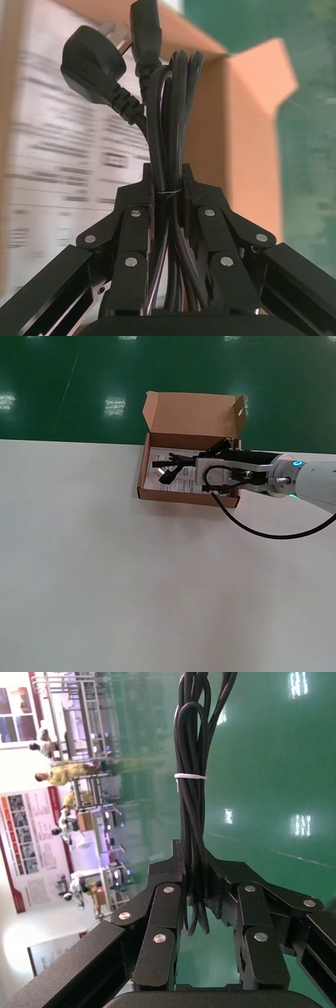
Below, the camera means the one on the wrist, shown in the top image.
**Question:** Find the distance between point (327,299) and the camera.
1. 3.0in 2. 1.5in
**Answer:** 1

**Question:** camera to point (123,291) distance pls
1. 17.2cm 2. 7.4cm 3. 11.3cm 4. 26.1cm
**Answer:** 2

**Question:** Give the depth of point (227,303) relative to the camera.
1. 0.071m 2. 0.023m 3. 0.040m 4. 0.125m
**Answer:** 1

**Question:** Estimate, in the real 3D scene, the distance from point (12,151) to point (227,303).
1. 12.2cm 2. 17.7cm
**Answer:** 2

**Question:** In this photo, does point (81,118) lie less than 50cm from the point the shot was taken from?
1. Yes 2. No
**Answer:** 1

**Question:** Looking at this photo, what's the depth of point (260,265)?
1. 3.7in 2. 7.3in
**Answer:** 1

